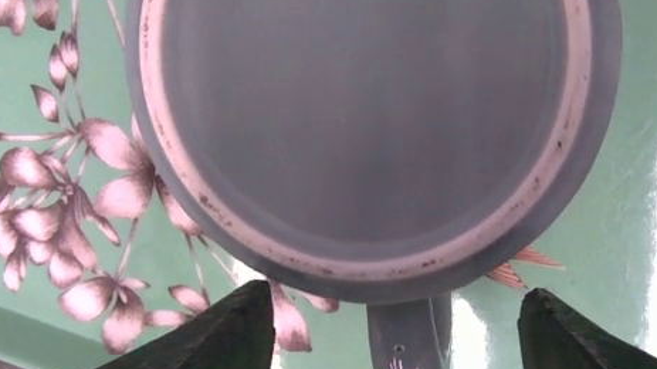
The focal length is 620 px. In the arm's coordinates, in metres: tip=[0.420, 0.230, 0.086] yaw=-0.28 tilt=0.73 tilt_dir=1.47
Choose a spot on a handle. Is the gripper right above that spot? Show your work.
Handle: at (407, 325)
Spot straight below the gripper: (394, 300)
Gap right in the picture ≈ 0.004 m
Gap up in the picture ≈ -0.006 m
Picture right, in the arm's axes = (cos(yaw), sin(yaw)) = (cos(-0.28), sin(-0.28)) = (0.961, -0.276)
Picture up, in the arm's axes = (-sin(yaw), cos(yaw)) = (0.276, 0.961)
Move = gap right × picture right + gap up × picture up = 0.004 × (0.961, -0.276) + (-0.006) × (0.276, 0.961) = (0.002, -0.007) m
Goal = tip + move = (0.420, 0.230) + (0.002, -0.007) = (0.422, 0.223) m
Distance to move = √(0.002² + (-0.007)²) = 0.007 m
Lined up (within 0.02 m)? 0.007 < 0.02, so yes
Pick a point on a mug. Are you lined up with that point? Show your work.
Mug: at (375, 47)
Spot straight below the gripper: (394, 300)
Gap right in the picture ≈ -0.001 m
Gap up in the picture ≈ 0.057 m
Picture right, in the arm's axes = (cos(yaw), sin(yaw)) = (cos(-0.28), sin(-0.28)) = (0.961, -0.276)
Picture up, in the arm's axes = (-sin(yaw), cos(yaw)) = (0.276, 0.961)
Move = gap right × picture right + gap up × picture up = -0.001 × (0.961, -0.276) + 0.057 × (0.276, 0.961) = (0.015, 0.055) m
Goal = tip + move = (0.420, 0.230) + (0.015, 0.055) = (0.435, 0.285) m
Distance to move = √(0.015² + 0.055²) = 0.057 m
Lined up (within 0.02 m)? 0.057 ≥ 0.02, so no
